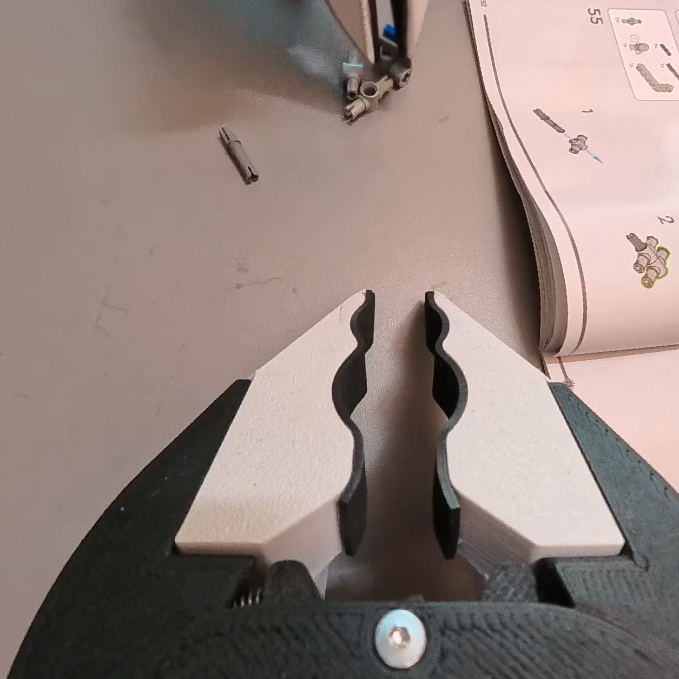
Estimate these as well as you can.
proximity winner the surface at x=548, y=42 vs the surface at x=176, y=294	The surface at x=176, y=294.
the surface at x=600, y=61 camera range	18.1 centimeters.
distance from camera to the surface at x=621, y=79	17.8 centimeters.
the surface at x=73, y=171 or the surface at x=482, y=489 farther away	The surface at x=73, y=171.
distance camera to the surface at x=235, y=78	18.2 centimeters.
